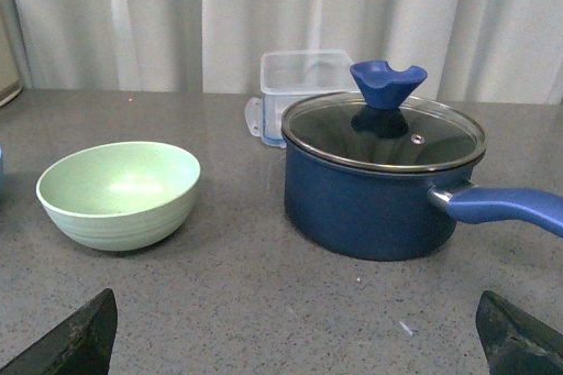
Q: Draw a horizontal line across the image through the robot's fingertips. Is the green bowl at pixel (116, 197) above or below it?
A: Above.
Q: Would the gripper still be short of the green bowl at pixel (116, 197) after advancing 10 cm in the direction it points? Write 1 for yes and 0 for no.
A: 1
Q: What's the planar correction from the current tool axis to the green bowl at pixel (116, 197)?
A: Left by 14.1 cm, down by 13.7 cm.
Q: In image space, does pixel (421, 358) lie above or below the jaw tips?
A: Below.
